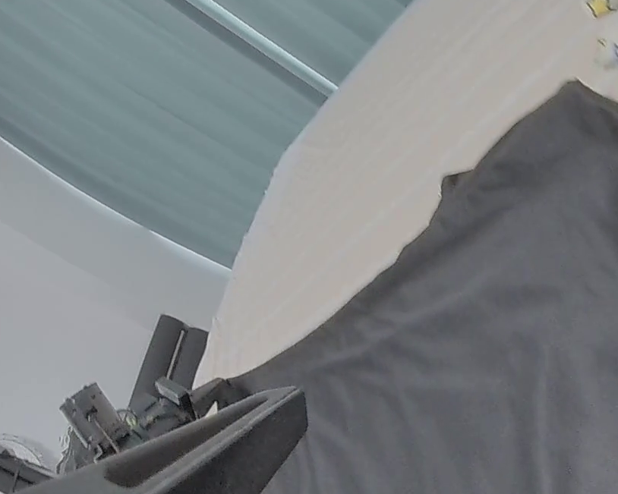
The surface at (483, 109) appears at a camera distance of 14 inches.
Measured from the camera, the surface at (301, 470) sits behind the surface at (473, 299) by 5 inches.
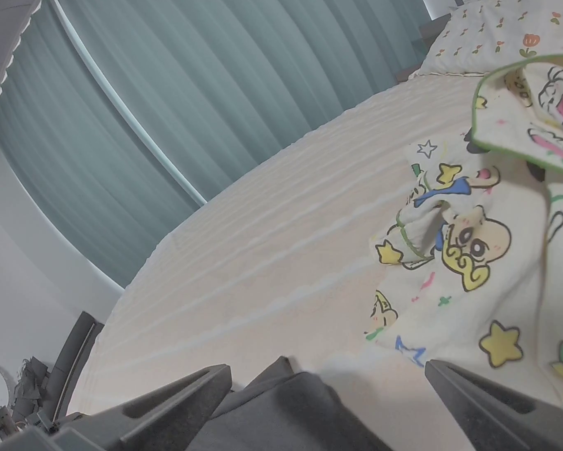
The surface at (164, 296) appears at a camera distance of 18 inches.
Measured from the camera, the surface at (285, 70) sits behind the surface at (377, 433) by 39 inches.
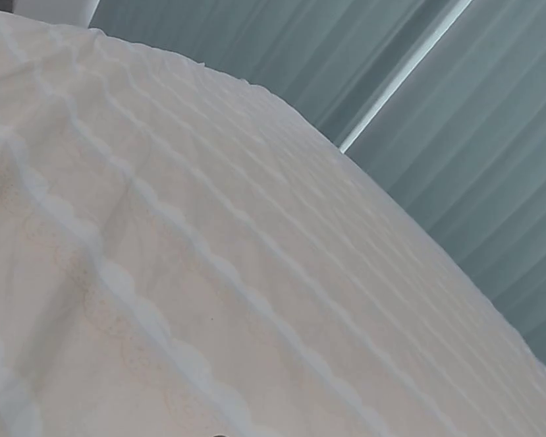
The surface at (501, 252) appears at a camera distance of 47 inches.
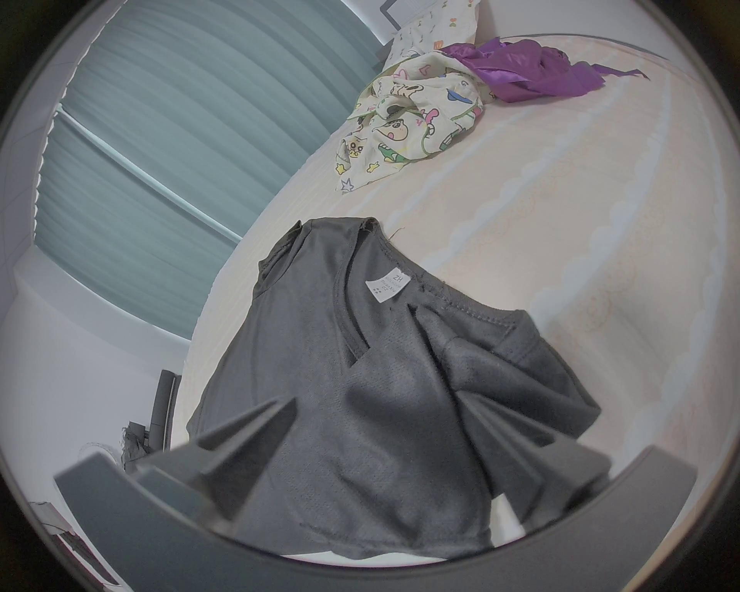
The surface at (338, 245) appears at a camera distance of 9 inches.
